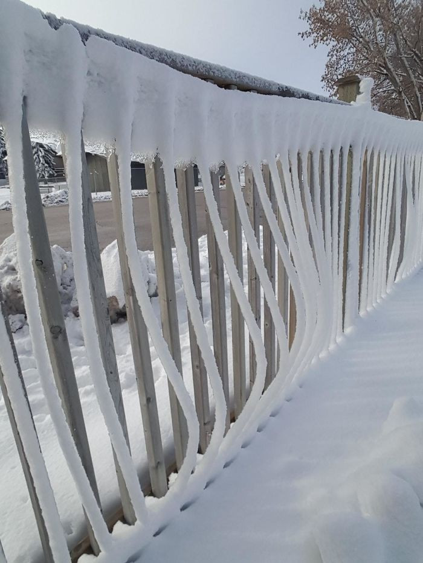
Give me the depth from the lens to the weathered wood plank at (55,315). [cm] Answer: Its depth is about 67.1 cm.
